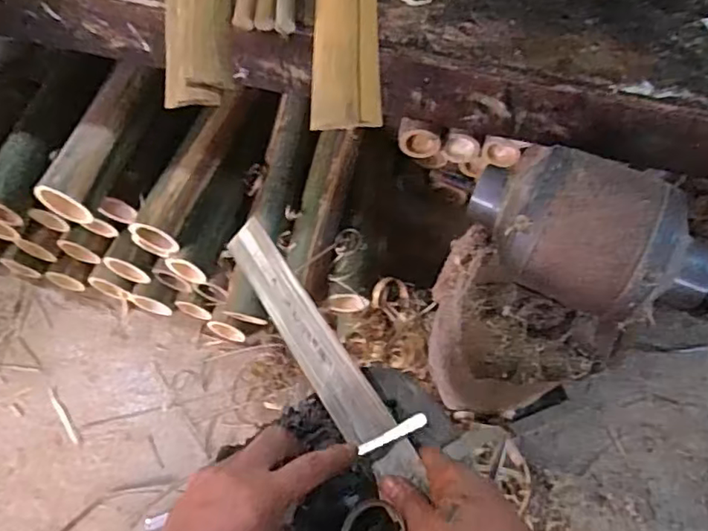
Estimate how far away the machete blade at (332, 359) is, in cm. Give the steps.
Endpoints: (241, 227), (422, 489)
Physical size ~ 26.1 cm
Size in pixels = sqrt((422 - 241)**2 + (489 - 227)**2) = 318 px
Focal length ~ 590 px
Depth = focal length * physical size / size in pixels = 590 * 26.1 / 318 = 48.4 cm
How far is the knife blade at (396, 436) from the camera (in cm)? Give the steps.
Endpoints: (357, 452), (426, 417)
Physical size ~ 5.6 cm
Size in pixels = sqrt((426 - 357)**2 + (452 - 417)**2) = 77 px
Depth = focal length * physical size / size in pixels = 590 * 5.6 / 77 = 42.9 cm
